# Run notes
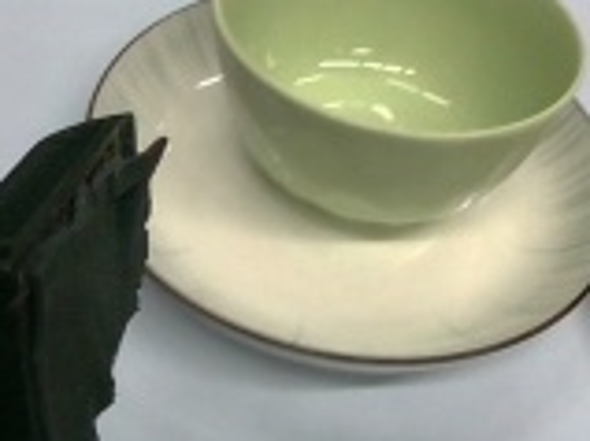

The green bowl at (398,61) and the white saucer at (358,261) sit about 0.091m from each other.
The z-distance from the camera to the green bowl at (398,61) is 0.315m.
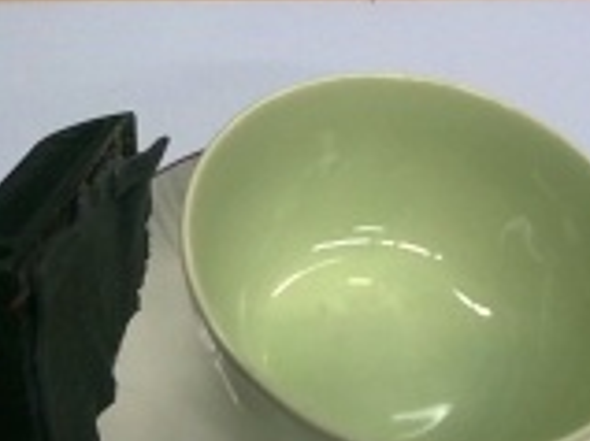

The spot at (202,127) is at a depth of 0.316m.
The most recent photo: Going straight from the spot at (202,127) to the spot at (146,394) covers 0.118m.
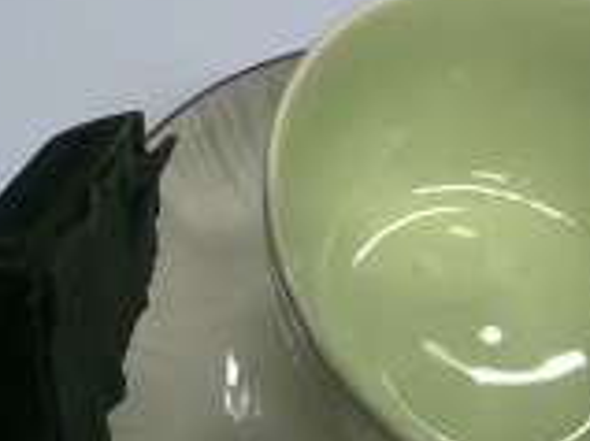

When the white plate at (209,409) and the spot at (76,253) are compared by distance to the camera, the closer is the spot at (76,253).
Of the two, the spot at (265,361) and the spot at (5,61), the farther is the spot at (5,61).
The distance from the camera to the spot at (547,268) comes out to 0.212m.
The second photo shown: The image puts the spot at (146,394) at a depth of 0.235m.
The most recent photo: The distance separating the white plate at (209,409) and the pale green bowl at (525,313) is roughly 0.084m.
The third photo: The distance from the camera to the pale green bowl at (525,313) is 0.209m.
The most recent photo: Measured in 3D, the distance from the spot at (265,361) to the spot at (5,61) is 0.120m.
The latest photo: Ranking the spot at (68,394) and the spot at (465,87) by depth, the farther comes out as the spot at (465,87).
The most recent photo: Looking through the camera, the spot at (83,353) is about 0.080m away.
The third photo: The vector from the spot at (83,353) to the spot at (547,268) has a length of 0.158m.
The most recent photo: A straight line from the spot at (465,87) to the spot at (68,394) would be 0.140m long.
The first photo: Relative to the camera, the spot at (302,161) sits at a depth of 0.239m.
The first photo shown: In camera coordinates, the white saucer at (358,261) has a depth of 0.270m.
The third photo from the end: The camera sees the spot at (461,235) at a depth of 0.282m.
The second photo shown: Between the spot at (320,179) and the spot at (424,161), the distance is 0.033m.
